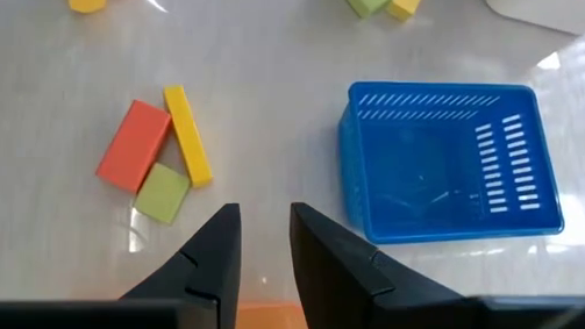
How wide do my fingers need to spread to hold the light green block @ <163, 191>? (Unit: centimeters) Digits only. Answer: 3.0
